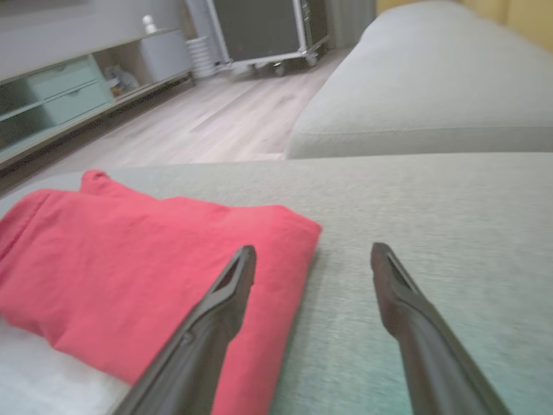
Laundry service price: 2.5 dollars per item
Operator: Check whether the distance from the camera to the garment located at <131, 276> is below 200 mm. (Y/N)
Robot: Y
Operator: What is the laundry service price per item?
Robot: The laundry service price is 2.5 dollars per item.
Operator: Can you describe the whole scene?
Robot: A folded red cloth lies on a grey-green upholstered surface, with two dark gripper fingers in the foreground. Behind it are another long padded section and a light wood-look floor. A low cabinet with pale green drawers stands along the wall at the left, and a dark wheeled case with light metal edges is in the background.
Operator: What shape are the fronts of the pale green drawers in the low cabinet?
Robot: The drawer fronts are rectangular.
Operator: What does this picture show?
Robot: A gripper's two dark fingers are held in front of a folded red cloth lying on a grey-green cushioned surface in a room.
